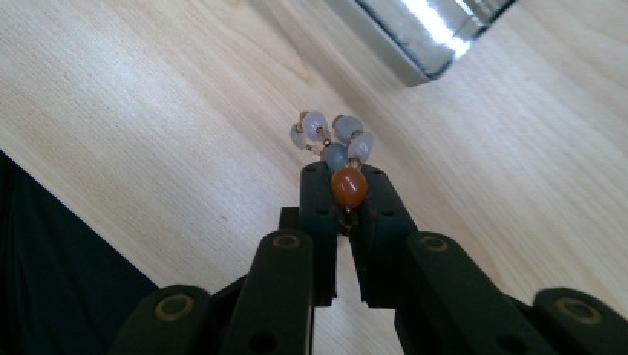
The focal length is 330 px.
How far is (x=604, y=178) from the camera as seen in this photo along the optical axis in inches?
6.49

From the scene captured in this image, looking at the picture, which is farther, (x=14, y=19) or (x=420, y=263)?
(x=14, y=19)

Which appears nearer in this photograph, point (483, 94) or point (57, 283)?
point (483, 94)

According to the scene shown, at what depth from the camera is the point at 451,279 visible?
6.0cm

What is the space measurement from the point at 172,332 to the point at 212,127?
0.125 m

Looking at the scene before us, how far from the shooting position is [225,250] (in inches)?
6.78

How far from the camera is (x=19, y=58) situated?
6.30 inches

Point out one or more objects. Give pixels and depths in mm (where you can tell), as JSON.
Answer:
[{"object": "light wood-grain table", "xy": [143, 110], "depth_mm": 162}, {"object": "clear box", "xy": [426, 31]}, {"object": "orange bead", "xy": [349, 187], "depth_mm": 91}]

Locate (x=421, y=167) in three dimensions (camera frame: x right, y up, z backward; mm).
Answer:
(53, 5, -165)

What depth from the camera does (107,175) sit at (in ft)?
0.549

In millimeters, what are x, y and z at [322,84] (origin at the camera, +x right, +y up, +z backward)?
(4, 44, -159)

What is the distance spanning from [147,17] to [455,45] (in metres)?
0.137

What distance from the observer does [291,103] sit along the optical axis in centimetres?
16.1

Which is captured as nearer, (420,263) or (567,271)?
(420,263)

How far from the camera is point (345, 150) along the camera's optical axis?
0.367 feet

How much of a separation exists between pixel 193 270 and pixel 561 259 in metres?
0.192

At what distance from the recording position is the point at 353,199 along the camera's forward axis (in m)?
0.092

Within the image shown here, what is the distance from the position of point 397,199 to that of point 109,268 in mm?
209
